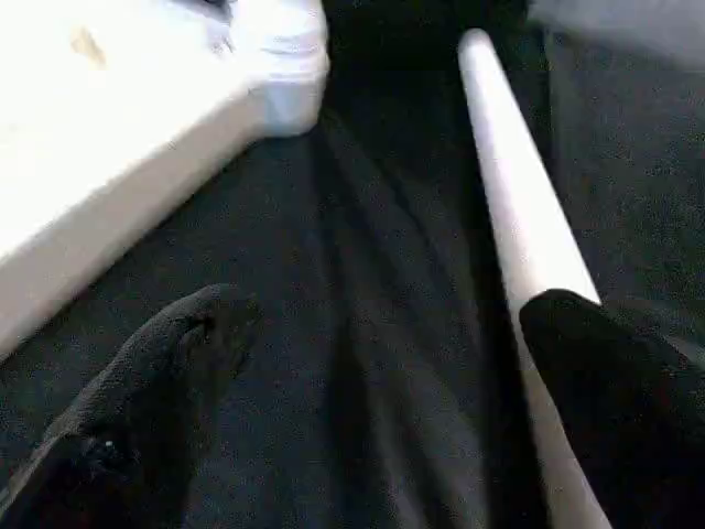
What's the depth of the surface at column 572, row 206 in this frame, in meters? 0.25 meters.
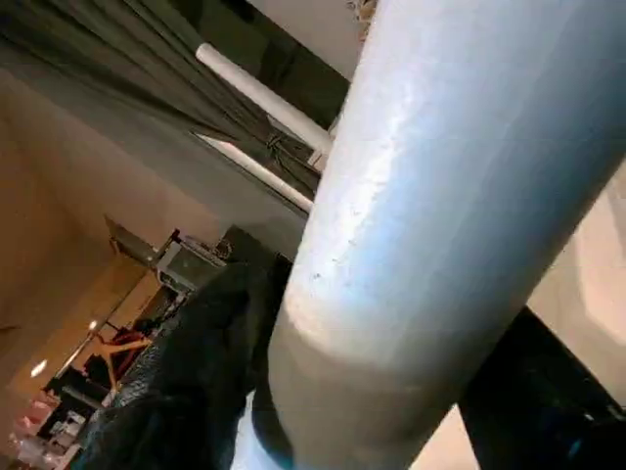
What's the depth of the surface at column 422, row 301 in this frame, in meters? 0.06 meters.
